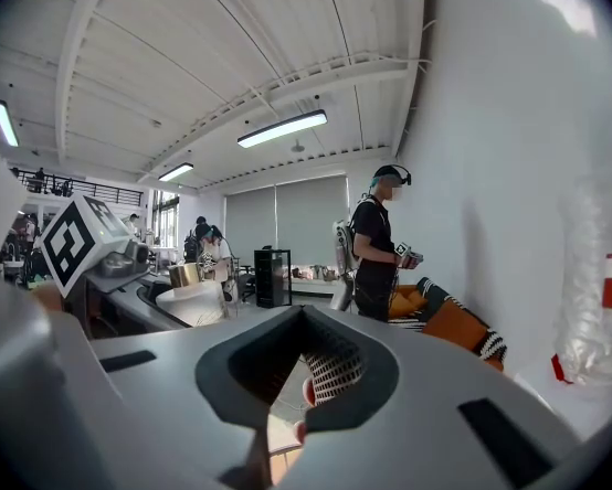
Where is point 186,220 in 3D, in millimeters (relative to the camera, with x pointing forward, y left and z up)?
(4446, 3683, 691)

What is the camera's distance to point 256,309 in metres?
2.834

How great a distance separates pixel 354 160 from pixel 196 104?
285.3cm

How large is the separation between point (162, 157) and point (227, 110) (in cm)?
172.2

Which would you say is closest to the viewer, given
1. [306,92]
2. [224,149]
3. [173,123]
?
[306,92]

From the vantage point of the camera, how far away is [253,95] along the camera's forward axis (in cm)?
142.1

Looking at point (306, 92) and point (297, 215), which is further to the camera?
point (297, 215)

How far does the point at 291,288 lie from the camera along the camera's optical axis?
9.807 feet

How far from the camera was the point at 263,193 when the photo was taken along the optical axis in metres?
3.907

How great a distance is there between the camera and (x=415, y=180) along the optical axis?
6.485ft

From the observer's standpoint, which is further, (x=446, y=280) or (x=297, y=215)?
(x=297, y=215)

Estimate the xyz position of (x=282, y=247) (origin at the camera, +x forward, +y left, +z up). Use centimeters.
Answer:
(377.4, 54.0, -6.7)

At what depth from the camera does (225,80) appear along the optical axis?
1.146m

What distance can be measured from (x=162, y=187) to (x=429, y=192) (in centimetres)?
557.7

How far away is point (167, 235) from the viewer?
4.308 m

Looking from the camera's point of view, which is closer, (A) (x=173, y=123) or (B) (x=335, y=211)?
(A) (x=173, y=123)

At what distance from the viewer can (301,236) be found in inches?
142.34

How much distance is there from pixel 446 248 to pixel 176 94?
331.1 cm

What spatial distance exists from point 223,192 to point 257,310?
10.694ft

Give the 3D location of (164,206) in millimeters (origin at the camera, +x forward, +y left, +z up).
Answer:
(4252, 4501, 1100)

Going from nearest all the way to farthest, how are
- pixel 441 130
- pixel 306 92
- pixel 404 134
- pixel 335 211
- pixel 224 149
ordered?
pixel 441 130 → pixel 306 92 → pixel 404 134 → pixel 224 149 → pixel 335 211

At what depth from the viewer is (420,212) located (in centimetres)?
198.2

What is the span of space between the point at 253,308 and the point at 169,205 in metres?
4.241
